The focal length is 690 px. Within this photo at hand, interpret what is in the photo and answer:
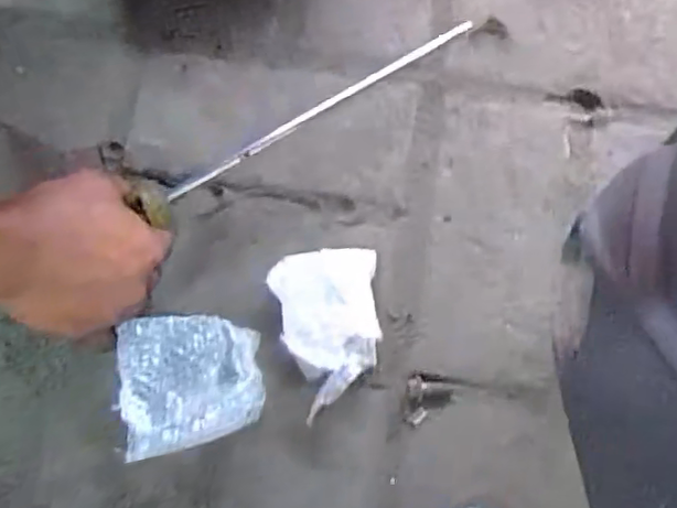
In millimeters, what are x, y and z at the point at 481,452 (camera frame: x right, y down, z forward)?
(89, 123, 429)

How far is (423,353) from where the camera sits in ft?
1.453

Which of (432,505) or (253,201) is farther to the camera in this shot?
(253,201)

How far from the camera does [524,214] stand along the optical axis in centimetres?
46.9

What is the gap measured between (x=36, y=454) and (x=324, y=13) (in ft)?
1.141

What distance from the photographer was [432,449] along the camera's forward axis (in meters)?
0.429

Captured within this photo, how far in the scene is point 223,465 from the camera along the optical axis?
42.4 centimetres

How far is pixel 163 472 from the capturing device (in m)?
0.420

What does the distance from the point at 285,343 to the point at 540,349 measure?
0.541 feet

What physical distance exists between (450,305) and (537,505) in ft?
0.437

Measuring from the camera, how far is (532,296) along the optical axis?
1.495 ft

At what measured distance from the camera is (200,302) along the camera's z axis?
43.9 centimetres

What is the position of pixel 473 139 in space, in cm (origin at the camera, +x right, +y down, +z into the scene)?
(9.4, -8.0, 48.2)

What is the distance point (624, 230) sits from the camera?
277 mm

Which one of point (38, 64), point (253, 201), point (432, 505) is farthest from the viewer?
point (38, 64)

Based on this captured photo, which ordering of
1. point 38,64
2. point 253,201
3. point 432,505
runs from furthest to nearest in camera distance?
point 38,64 > point 253,201 > point 432,505

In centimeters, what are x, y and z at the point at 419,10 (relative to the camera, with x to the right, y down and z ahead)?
(6.0, -17.9, 50.9)

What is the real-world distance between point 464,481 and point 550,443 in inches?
2.35

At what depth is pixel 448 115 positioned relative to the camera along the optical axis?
486 millimetres

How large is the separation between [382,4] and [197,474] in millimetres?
347

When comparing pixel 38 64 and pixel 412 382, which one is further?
pixel 38 64

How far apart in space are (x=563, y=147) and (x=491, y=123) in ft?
0.177

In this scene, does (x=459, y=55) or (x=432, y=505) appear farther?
(x=459, y=55)
